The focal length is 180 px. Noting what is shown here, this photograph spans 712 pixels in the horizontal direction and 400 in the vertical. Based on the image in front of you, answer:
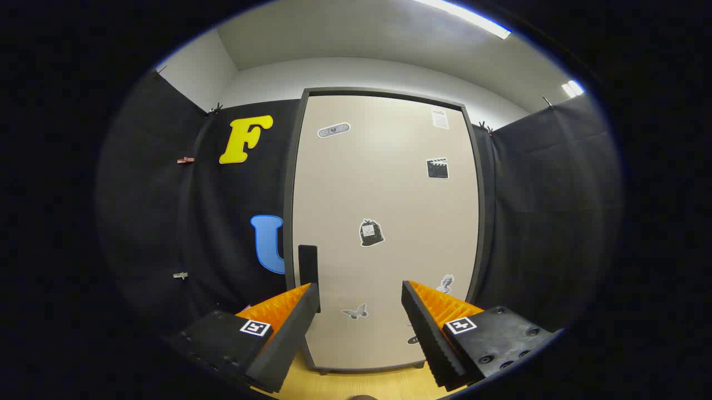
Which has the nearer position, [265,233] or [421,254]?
[421,254]

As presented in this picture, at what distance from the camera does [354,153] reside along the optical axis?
0.297 m

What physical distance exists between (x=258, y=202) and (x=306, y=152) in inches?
21.41

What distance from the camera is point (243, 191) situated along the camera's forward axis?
0.695m

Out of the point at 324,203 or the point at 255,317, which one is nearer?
the point at 255,317

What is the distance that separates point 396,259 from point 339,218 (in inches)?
4.86

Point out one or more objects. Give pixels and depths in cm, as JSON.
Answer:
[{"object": "shoe cabinet", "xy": [384, 183], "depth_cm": 29.5}, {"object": "dark upright handle", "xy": [308, 265], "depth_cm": 28.5}]

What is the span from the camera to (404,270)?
28.9 cm

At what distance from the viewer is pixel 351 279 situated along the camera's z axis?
0.287 meters

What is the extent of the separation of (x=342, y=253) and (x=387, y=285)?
0.338 ft

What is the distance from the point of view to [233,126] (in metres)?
0.693

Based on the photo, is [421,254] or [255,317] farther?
[421,254]

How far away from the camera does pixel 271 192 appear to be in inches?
28.12

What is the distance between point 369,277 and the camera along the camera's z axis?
288mm

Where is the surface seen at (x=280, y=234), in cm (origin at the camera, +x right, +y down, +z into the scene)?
(-33.7, 13.2, 70.7)

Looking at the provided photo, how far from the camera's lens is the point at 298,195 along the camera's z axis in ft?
0.959

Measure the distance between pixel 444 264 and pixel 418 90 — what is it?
1206mm

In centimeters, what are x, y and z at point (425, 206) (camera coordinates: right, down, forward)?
(11.0, -0.1, 29.3)
